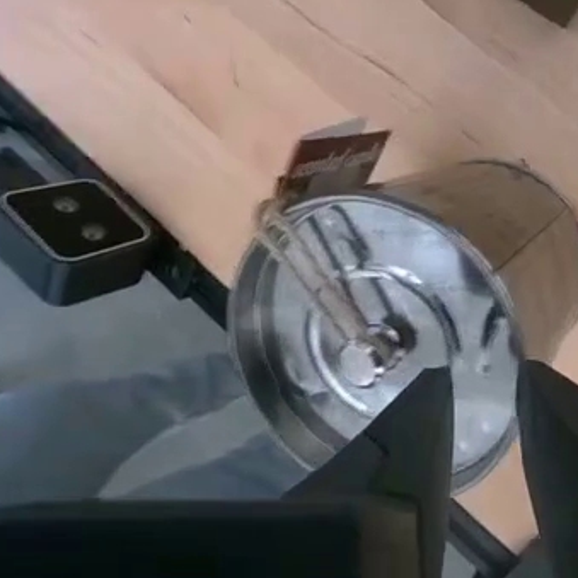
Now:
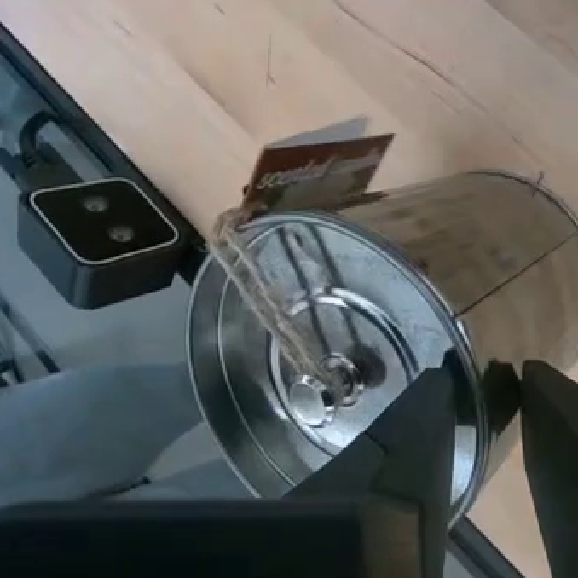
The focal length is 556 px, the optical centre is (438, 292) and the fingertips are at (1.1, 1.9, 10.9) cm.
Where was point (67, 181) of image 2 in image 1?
[35, 183]
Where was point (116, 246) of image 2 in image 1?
[89, 244]
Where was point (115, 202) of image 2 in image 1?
[84, 202]
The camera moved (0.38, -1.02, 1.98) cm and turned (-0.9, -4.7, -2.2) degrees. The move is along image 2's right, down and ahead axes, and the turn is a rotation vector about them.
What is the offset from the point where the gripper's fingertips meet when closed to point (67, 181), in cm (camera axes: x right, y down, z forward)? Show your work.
In image 1: (35, 183)
Lens distortion: small
With the camera's turn undone = (35, 183) rotated by (0.9, 4.7, 2.2) degrees = (104, 166)
Shift in x = 104 − 67 = 37 px
Pixels from centre = 104 − 438 = -334 px
Depth = (focal length × move right − pixels from centre × move ahead) ÷ shift = (556 × 0.38 − (-334) × 1.98) ÷ 37 = (211.28 − (-661.32)) ÷ 37 = 872.6 ÷ 37 = 23.6 cm
Right of the camera ≈ -15.9 cm
Down from the camera ≈ -4.8 cm
From the fingertips = (right, down, depth) − fingertips = (-15.9, -4.8, 23.6) − (1.1, 1.9, 10.9) = (-17.0, -6.7, 12.7) cm
Would the fingertips close on that exact spot? no
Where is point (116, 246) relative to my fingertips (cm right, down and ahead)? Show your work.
In image 1: (89, 244)
Lens distortion: small
With the camera's turn undone = (89, 244) rotated by (0.9, 4.7, 2.2) degrees = (151, 226)
Shift in x = 151 − 116 = 35 px
Pixels from centre = 151 − 438 = -287 px
Depth = (focal length × move right − pixels from centre × move ahead) ÷ shift = (556 × 0.38 − (-287) × 1.98) ÷ 35 = (211.28 − (-568.26)) ÷ 35 = 779.54 ÷ 35 = 22.3 cm
Right of the camera = (x − centre x) × depth ÷ focal length = (116 − 438) × 22.3 ÷ 556 = -12.9 cm
Down from the camera = (y − centre y) × depth ÷ focal length = (246 − 292) × 22.3 ÷ 556 = -1.8 cm
From the fingertips = (right, down, depth) − fingertips = (-12.9, -1.8, 22.3) − (1.1, 1.9, 10.9) = (-14.0, -3.7, 11.4) cm
Would the fingertips close on that exact spot? no
